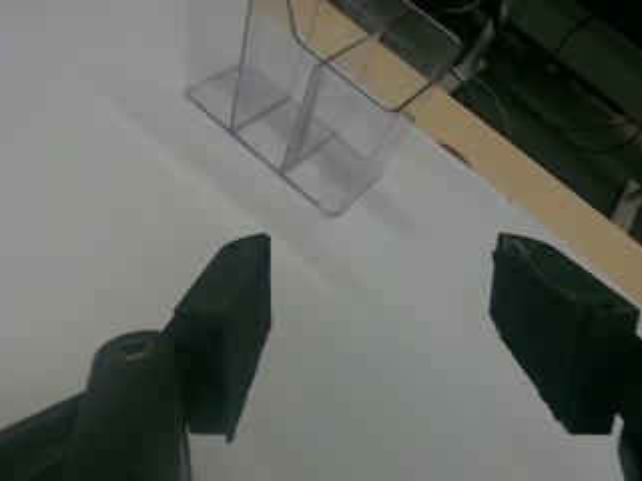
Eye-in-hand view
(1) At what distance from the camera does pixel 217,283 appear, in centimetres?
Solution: Maybe 7.7 centimetres.
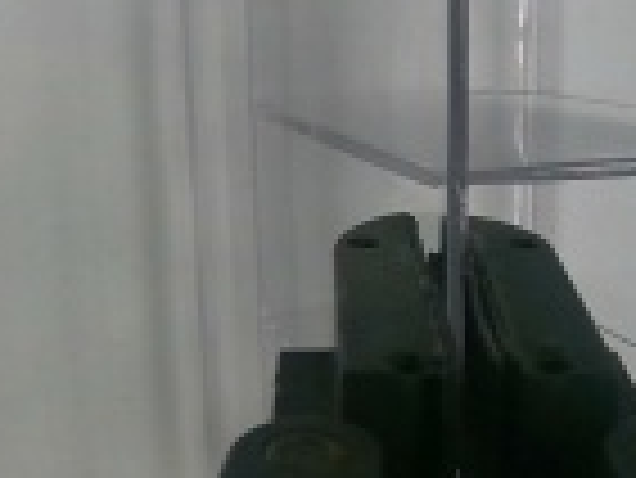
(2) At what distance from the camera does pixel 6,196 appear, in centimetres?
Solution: Maybe 18.4 centimetres.
